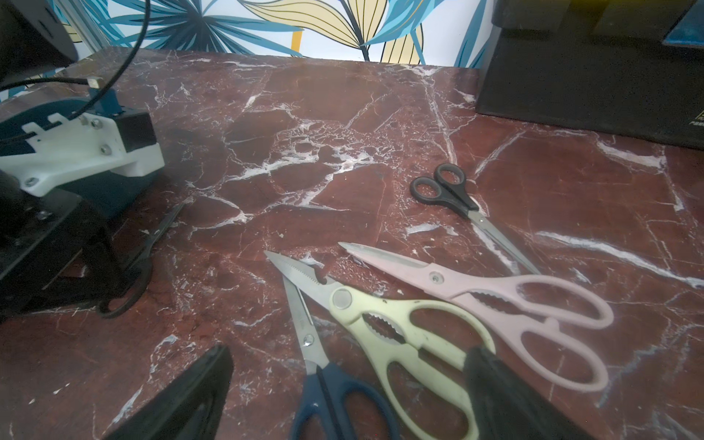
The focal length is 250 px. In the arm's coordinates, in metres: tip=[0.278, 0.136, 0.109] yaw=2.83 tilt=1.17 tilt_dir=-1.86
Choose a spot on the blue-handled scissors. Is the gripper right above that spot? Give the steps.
Blue-handled scissors: pixel (323, 381)
Spot straight below the gripper: (353, 394)
Gap right in the picture ≈ -0.020 m
Gap up in the picture ≈ 0.007 m
Picture right, in the arm's axes = (cos(yaw), sin(yaw)) = (cos(2.83), sin(2.83)) = (-0.952, 0.307)
Picture up, in the arm's axes = (-sin(yaw), cos(yaw)) = (-0.307, -0.952)
Move = gap right * picture right + gap up * picture up = -0.020 * (-0.952, 0.307) + 0.007 * (-0.307, -0.952) = (0.017, -0.013) m
Goal = tip + move = (0.278, 0.136) + (0.017, -0.013) = (0.295, 0.123) m
Length of the move = sqrt(0.017^2 + (-0.013)^2) = 0.021 m
Lined up (within 0.02 m)? 0.021 >= 0.02, so no
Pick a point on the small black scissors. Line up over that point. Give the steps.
Small black scissors: pixel (450, 194)
Spot straight below the gripper: (353, 394)
Gap right in the picture ≈ 0.103 m
Gap up in the picture ≈ 0.162 m
Picture right, in the arm's axes = (cos(yaw), sin(yaw)) = (cos(2.83), sin(2.83)) = (-0.952, 0.307)
Picture up, in the arm's axes = (-sin(yaw), cos(yaw)) = (-0.307, -0.952)
Move = gap right * picture right + gap up * picture up = 0.103 * (-0.952, 0.307) + 0.162 * (-0.307, -0.952) = (-0.148, -0.123) m
Goal = tip + move = (0.278, 0.136) + (-0.148, -0.123) = (0.130, 0.013) m
Length of the move = sqrt((-0.148)^2 + (-0.123)^2) = 0.192 m
Lined up before the move (within 0.02 m)? 0.192 >= 0.02, so no
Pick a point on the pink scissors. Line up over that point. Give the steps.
Pink scissors: pixel (494, 297)
Spot straight below the gripper: (353, 394)
Gap right in the picture ≈ 0.116 m
Gap up in the picture ≈ 0.063 m
Picture right, in the arm's axes = (cos(yaw), sin(yaw)) = (cos(2.83), sin(2.83)) = (-0.952, 0.307)
Picture up, in the arm's axes = (-sin(yaw), cos(yaw)) = (-0.307, -0.952)
Move = gap right * picture right + gap up * picture up = 0.116 * (-0.952, 0.307) + 0.063 * (-0.307, -0.952) = (-0.130, -0.024) m
Goal = tip + move = (0.278, 0.136) + (-0.130, -0.024) = (0.148, 0.112) m
Length of the move = sqrt((-0.130)^2 + (-0.024)^2) = 0.132 m
Lined up before the move (within 0.02 m)? 0.132 >= 0.02, so no
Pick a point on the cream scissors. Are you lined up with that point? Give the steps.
Cream scissors: pixel (399, 328)
Spot straight below the gripper: (353, 394)
Gap right in the picture ≈ 0.035 m
Gap up in the picture ≈ 0.039 m
Picture right, in the arm's axes = (cos(yaw), sin(yaw)) = (cos(2.83), sin(2.83)) = (-0.952, 0.307)
Picture up, in the arm's axes = (-sin(yaw), cos(yaw)) = (-0.307, -0.952)
Move = gap right * picture right + gap up * picture up = 0.035 * (-0.952, 0.307) + 0.039 * (-0.307, -0.952) = (-0.045, -0.026) m
Goal = tip + move = (0.278, 0.136) + (-0.045, -0.026) = (0.233, 0.110) m
Length of the move = sqrt((-0.045)^2 + (-0.026)^2) = 0.052 m
Lined up (within 0.02 m)? 0.052 >= 0.02, so no
